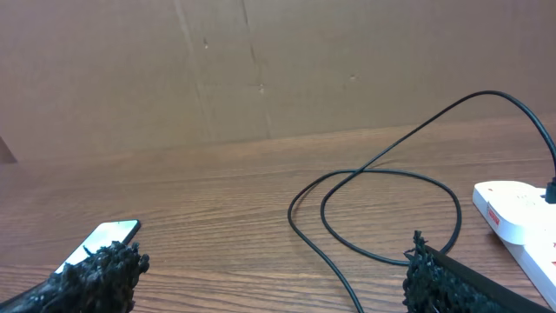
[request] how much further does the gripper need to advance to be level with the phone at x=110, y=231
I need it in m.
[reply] 0.270
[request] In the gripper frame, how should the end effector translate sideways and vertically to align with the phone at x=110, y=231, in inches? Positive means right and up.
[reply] -10.1, -8.5
